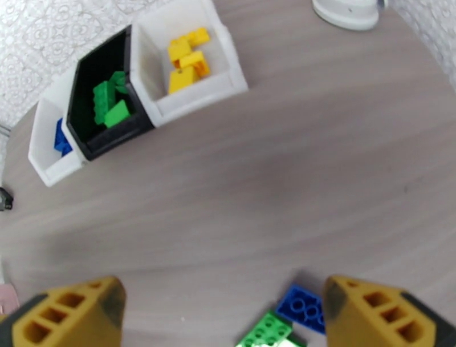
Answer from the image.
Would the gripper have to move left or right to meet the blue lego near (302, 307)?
Right
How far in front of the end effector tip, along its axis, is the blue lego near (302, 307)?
5.1 cm
